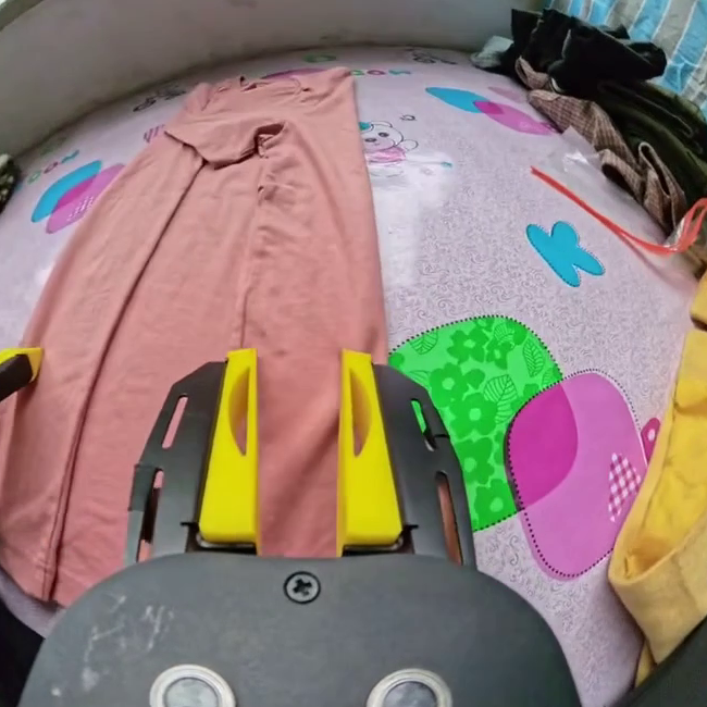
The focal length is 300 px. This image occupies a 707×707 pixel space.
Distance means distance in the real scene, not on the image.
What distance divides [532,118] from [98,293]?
2.607 feet

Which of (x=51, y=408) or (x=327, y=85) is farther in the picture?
(x=327, y=85)

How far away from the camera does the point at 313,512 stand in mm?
158

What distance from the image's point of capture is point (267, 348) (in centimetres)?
19.9

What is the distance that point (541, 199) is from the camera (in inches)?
12.39

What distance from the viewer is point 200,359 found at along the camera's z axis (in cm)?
19.5

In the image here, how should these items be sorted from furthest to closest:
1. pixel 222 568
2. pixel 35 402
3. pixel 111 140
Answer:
pixel 111 140 > pixel 35 402 > pixel 222 568

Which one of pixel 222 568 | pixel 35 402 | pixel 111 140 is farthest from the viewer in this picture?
pixel 111 140

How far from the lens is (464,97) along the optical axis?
0.47 meters

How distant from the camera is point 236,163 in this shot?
1.016 feet

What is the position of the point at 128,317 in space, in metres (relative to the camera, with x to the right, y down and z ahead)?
(-0.188, -0.031, 0.208)

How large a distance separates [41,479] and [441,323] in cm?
33.4

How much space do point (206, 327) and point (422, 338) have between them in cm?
16.0

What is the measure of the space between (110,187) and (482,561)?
1.788 ft

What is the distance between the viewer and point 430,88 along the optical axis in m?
0.47

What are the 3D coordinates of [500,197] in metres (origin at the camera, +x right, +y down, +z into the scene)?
(0.175, -0.174, 0.305)

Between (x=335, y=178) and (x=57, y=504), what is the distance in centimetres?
38.1

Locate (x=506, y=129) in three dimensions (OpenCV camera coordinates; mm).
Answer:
(277, -370, 405)

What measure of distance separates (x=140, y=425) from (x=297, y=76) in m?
0.66

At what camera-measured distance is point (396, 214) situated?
27.6 cm

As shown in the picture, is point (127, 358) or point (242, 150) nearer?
point (127, 358)

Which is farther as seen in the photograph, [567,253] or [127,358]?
[567,253]

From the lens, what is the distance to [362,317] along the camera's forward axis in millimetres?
212
